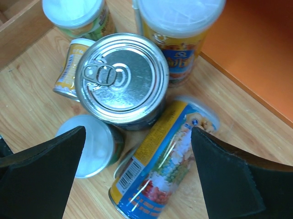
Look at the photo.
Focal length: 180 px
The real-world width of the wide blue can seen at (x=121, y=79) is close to nine centimetres.
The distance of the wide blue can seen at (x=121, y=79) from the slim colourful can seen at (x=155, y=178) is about ten centimetres.
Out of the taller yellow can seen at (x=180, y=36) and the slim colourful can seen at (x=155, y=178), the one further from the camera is the slim colourful can.
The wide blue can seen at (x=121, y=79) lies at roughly sixteen centimetres from the camera.
